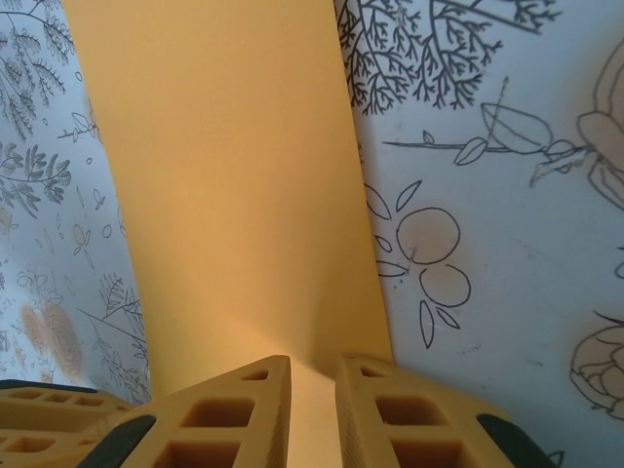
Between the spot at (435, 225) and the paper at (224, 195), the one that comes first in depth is the spot at (435, 225).
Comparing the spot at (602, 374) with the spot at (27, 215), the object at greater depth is the spot at (27, 215).
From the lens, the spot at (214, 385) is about 3.0 in away.
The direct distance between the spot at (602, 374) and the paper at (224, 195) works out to 3.5 in.
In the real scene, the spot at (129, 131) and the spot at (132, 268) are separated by 2.0 in, point to point.
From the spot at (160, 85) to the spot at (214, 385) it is 3.3 in.
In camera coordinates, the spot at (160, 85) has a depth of 4.3 in.
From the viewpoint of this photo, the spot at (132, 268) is 5.7 in away.
